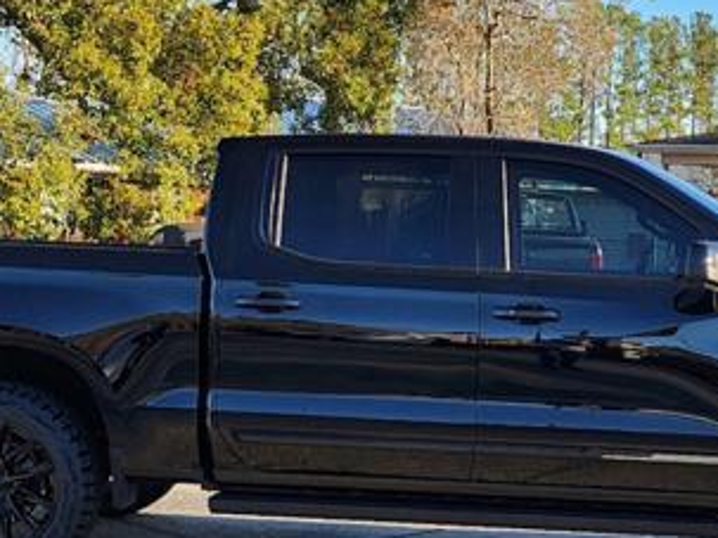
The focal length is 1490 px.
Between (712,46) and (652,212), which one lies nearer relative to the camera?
(652,212)

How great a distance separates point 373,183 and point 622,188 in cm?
109

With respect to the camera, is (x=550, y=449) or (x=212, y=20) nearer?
(x=550, y=449)

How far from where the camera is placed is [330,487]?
6.44 meters

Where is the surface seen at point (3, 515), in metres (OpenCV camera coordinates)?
(-1.58, 1.10, 6.68)

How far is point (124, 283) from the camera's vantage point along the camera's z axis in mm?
6489

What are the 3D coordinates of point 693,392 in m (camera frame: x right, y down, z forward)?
(1.39, 0.51, 6.14)

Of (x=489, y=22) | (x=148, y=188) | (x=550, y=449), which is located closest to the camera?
(x=550, y=449)

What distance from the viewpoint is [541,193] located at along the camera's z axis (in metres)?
6.44

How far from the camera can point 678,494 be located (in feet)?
20.4

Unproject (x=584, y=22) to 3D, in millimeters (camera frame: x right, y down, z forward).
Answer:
(5091, -5563, 33854)

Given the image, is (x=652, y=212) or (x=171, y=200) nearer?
(x=652, y=212)

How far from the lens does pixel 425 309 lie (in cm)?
628

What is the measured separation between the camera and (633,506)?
20.6 feet

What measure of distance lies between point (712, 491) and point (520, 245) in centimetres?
132

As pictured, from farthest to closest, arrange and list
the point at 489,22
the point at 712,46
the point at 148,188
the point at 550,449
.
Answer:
the point at 712,46
the point at 489,22
the point at 148,188
the point at 550,449

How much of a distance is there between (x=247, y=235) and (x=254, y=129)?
18.2m

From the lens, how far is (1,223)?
2061 cm

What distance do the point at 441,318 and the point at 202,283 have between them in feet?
3.44

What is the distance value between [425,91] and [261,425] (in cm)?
3114

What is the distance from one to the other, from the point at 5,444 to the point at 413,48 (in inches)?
1039

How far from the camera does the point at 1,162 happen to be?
67.0 ft

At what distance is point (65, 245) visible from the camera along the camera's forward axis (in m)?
6.54
